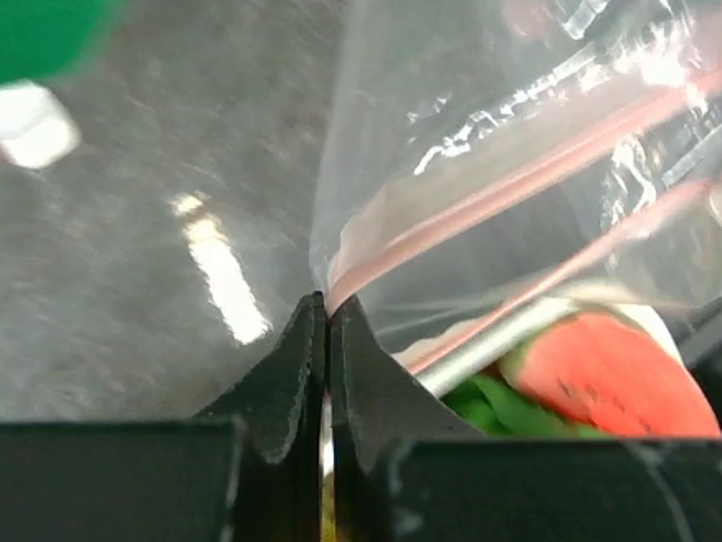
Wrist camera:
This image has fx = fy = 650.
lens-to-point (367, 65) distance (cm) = 36
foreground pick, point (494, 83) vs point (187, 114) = point (187, 114)
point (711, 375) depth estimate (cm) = 51
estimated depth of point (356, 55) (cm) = 36
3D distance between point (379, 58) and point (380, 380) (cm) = 30
